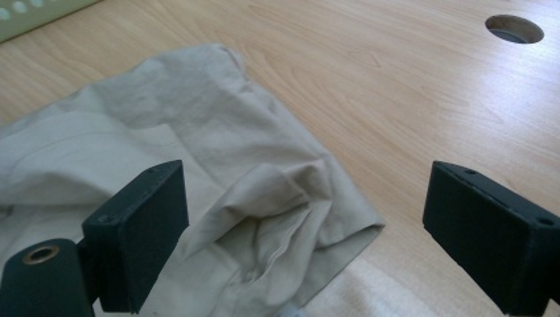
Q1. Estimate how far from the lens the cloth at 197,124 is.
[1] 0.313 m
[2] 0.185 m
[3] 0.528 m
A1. [2]

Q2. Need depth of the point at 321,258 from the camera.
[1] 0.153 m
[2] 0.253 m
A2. [1]

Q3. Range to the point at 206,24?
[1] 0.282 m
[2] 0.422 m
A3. [1]

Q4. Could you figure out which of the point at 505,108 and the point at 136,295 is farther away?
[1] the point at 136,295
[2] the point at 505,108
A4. [2]

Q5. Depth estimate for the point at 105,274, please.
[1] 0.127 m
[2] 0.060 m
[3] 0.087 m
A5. [2]

